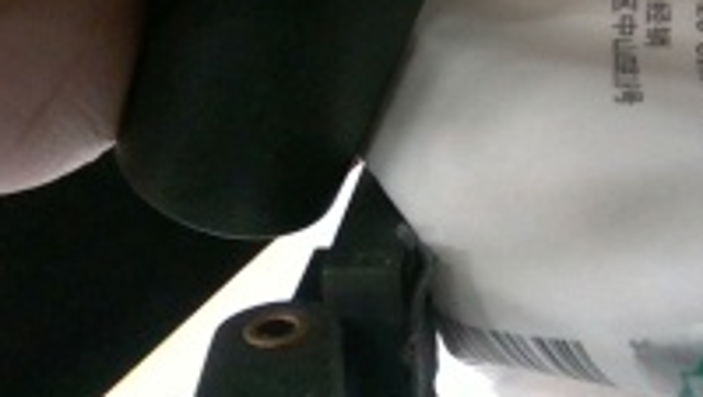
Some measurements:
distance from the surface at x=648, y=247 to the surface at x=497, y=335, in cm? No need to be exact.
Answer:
I get 2 centimetres.
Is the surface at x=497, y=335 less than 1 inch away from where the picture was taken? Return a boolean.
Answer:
false
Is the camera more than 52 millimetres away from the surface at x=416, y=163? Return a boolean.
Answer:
true
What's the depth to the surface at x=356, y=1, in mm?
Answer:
Close to 102 millimetres.
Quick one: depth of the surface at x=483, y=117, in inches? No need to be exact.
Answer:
Roughly 3 inches from the viewpoint.
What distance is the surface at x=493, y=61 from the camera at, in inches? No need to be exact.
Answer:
The depth is 3 inches.
